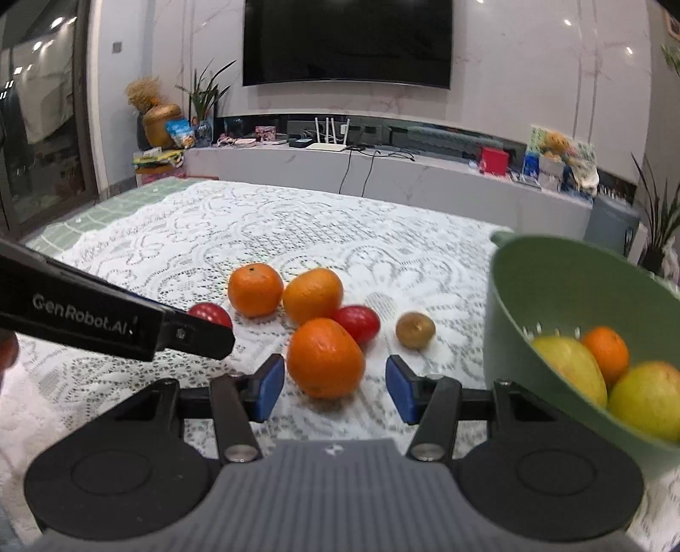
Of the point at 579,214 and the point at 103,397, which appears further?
the point at 579,214

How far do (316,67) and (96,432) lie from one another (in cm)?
185.7

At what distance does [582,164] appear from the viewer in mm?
1179

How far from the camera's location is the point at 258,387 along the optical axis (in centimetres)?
10.1

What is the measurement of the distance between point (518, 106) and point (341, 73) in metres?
0.95

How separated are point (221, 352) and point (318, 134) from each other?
1770 millimetres

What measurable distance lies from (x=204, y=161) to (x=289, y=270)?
1.89 metres

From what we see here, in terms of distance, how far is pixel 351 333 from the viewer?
0.681 ft

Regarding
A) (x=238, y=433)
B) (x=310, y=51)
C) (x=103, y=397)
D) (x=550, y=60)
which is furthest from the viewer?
(x=310, y=51)

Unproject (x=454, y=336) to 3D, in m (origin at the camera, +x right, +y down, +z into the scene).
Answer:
(0.092, 0.039, 0.233)

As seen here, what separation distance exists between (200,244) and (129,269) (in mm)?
92

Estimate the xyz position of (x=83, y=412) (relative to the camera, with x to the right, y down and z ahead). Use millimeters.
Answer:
(-168, 84, 149)

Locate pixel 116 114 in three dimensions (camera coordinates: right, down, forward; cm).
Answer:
(-182.2, -143.2, 188.6)

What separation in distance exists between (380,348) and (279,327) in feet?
0.25

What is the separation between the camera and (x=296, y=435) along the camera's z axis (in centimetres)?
16.0

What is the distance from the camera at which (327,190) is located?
1.62 metres

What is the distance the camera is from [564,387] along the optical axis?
0.09m

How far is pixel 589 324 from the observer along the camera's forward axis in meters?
0.21

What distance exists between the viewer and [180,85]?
1.85 metres

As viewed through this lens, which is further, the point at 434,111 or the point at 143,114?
the point at 143,114

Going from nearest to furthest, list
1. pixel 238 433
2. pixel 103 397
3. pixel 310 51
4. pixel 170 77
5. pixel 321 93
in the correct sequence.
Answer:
pixel 238 433 → pixel 103 397 → pixel 310 51 → pixel 321 93 → pixel 170 77

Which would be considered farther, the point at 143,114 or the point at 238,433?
the point at 143,114

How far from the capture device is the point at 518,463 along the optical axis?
48mm
